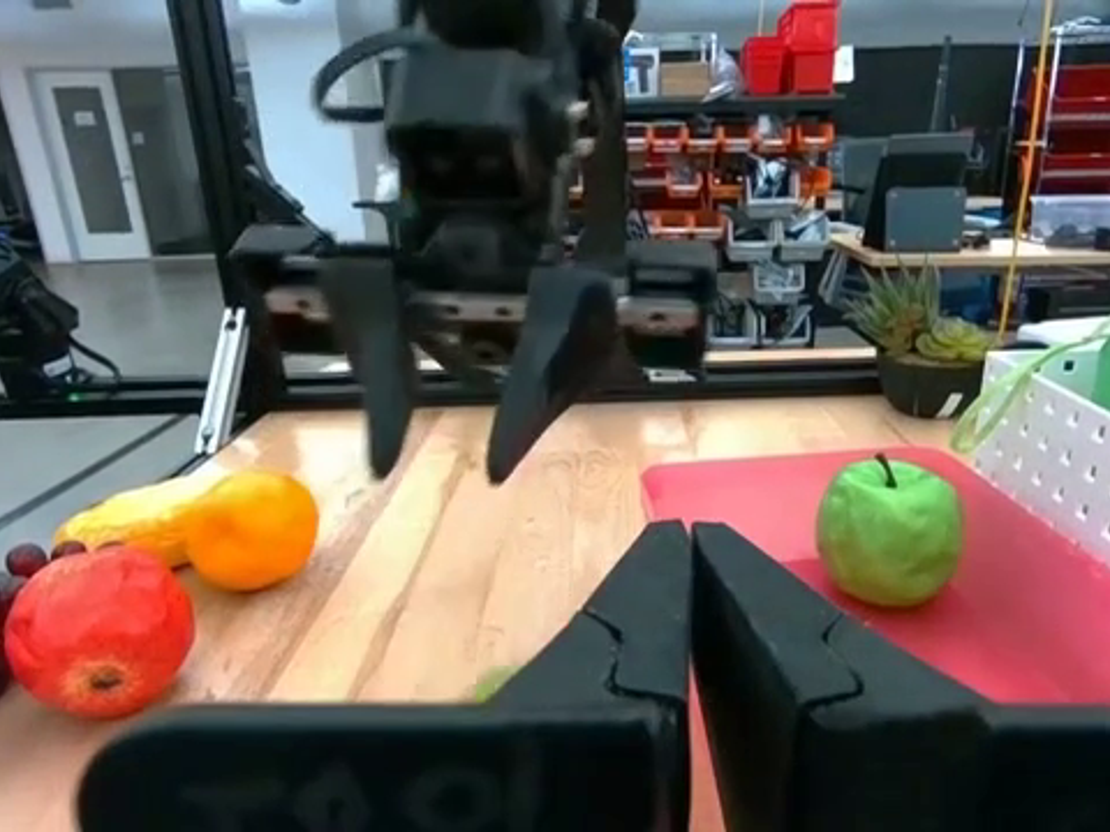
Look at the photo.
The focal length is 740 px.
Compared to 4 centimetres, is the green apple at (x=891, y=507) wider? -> Yes.
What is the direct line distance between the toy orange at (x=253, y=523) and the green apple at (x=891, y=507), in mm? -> 355 millimetres.
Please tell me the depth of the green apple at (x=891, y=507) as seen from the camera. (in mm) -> 384 millimetres.
